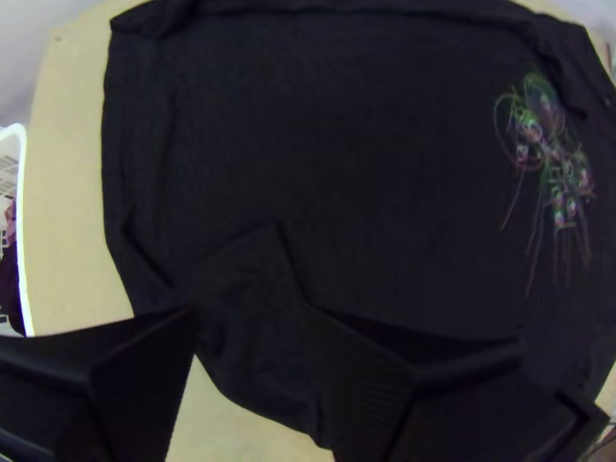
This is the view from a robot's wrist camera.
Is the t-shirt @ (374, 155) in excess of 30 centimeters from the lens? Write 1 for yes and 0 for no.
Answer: 0
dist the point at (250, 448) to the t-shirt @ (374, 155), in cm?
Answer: They're about 26.3 centimeters apart.
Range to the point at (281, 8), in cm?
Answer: Roughly 21.3 centimeters.
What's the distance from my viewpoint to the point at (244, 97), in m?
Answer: 0.214 meters or so.
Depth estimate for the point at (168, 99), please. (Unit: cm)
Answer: About 21.3 centimeters.
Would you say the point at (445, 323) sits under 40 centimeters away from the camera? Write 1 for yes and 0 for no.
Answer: 1
